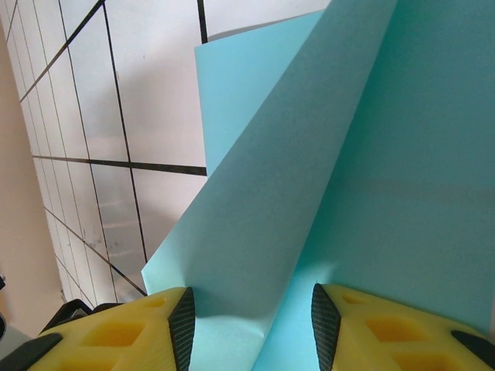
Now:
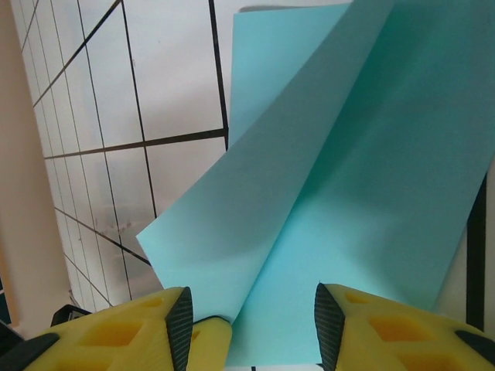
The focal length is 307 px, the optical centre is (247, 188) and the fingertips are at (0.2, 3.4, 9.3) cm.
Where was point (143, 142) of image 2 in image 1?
[129, 163]
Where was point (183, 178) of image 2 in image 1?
[170, 210]
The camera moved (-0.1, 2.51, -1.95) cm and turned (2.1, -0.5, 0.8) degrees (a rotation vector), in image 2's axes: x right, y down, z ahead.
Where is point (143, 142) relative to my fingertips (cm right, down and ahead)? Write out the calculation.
Match in image 1: (129, 163)
Lens distortion: small
Without the rotation = (129, 163) rotated by (-2.1, 0.5, -0.8) degrees = (132, 176)
Parallax in y = 176 - 142 = 34 px
Pixels from centre = 176 - 188 = -12 px
Depth = (focal length × move down - pixels from centre × move ahead) / parallax = (307 × 2.51 - (-12) × (-1.95)) / 34 = (770.57 - 23.4) / 34 = 747.17 / 34 = 22.0 cm
Right of the camera = (x - centre x) × depth / focal length = (143 - 247) × 22.0 / 307 = -7.5 cm
Down from the camera = (y - centre y) × depth / focal length = (142 - 188) × 22.0 / 307 = -3.3 cm
Offset = (right, down, depth) - fingertips = (-7.5, -3.3, 22.0) - (0.2, 3.4, 9.3) = (-7.7, -6.7, 12.7) cm
If I closed now, would that point be between the fingertips? no
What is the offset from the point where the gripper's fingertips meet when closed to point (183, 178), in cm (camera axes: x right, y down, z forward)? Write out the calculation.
Match in image 1: (170, 210)
Lens distortion: small
Without the rotation = (170, 210) rotated by (-2.1, 0.5, -0.8) degrees = (173, 222)
Parallax in y = 222 - 178 = 44 px
Pixels from centre = 222 - 188 = 34 px
Depth = (focal length × move down - pixels from centre × move ahead) / parallax = (307 × 2.51 - 34 × (-1.95)) / 44 = (770.57 - (-66.3)) / 44 = 836.87 / 44 = 19.0 cm
Right of the camera = (x - centre x) × depth / focal length = (183 - 247) × 19.0 / 307 = -4.0 cm
Down from the camera = (y - centre y) × depth / focal length = (178 - 188) × 19.0 / 307 = -0.6 cm
Offset = (right, down, depth) - fingertips = (-4.0, -0.6, 19.0) - (0.2, 3.4, 9.3) = (-4.2, -4.0, 9.7) cm
If I closed now, would that point be between the fingertips? no
